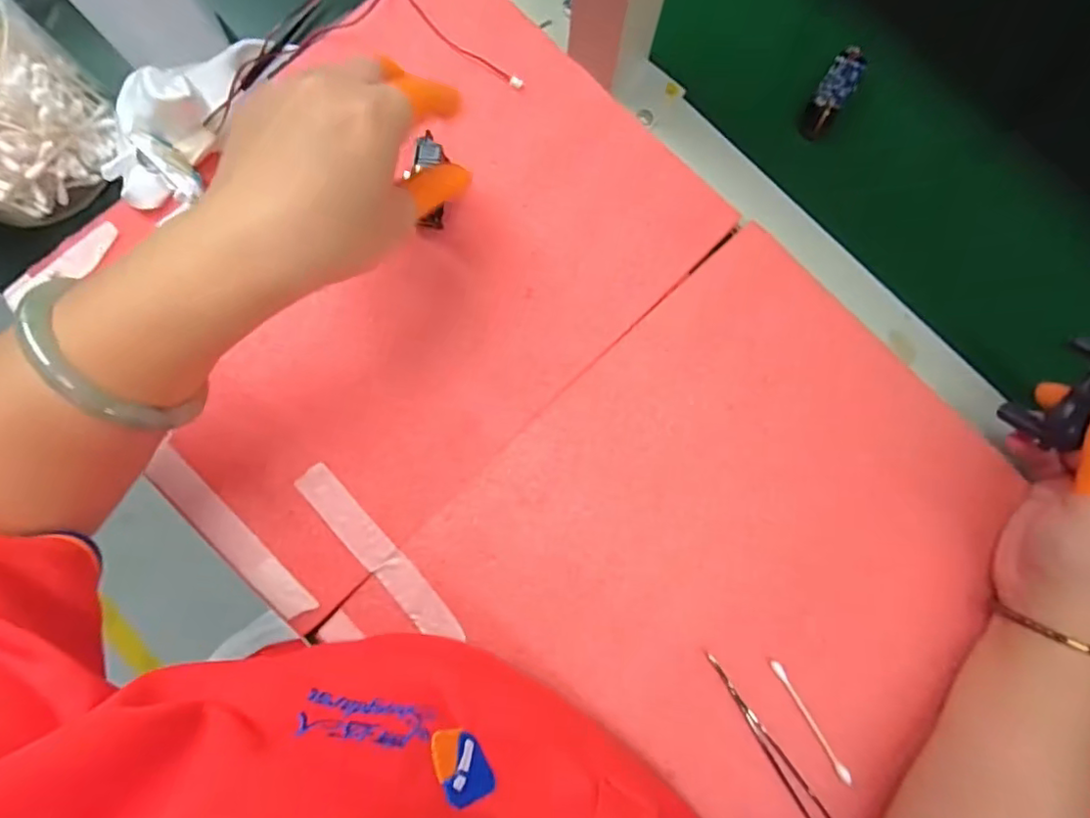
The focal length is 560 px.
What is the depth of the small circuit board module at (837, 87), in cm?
35.1
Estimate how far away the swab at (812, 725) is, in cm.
30.4
